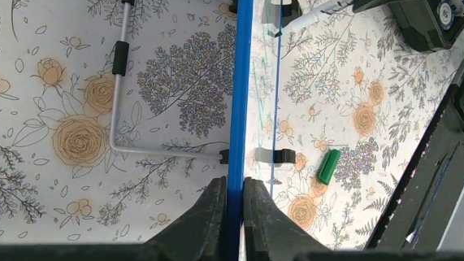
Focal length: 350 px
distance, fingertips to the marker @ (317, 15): 0.166 m.
